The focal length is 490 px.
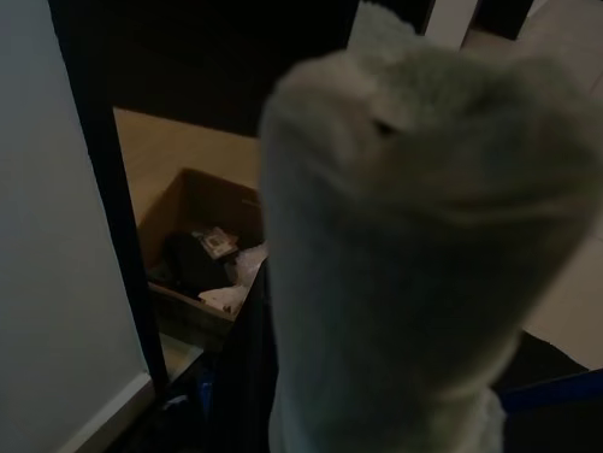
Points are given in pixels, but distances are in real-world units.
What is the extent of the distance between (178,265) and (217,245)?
0.330 ft

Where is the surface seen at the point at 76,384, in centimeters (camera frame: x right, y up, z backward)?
(-30.9, -21.7, -66.8)

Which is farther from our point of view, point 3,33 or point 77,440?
point 77,440

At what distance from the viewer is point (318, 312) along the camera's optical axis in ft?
0.23

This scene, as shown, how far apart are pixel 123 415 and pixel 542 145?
0.87 m

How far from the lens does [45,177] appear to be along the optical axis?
0.43m

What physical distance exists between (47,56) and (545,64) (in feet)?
1.29

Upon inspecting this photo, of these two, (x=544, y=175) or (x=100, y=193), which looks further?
(x=100, y=193)

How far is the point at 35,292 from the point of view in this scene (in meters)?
0.51

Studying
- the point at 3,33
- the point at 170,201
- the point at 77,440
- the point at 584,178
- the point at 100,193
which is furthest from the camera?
the point at 170,201

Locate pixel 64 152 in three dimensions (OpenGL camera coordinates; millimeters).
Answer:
(-215, 67, -435)

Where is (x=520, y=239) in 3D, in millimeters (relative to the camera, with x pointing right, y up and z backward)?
(30, -2, -68)

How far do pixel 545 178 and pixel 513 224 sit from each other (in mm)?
16

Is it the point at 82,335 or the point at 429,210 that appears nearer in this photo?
the point at 429,210

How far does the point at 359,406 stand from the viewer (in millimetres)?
72

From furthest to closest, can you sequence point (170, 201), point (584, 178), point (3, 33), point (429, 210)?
point (170, 201) > point (3, 33) > point (584, 178) > point (429, 210)

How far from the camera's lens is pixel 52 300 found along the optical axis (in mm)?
534

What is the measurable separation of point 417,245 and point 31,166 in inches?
17.13

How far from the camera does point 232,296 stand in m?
0.92

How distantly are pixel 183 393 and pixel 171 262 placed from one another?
267mm

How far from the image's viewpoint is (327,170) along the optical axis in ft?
0.20

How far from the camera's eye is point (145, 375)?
0.82 meters

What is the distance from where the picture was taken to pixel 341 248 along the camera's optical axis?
0.06 m
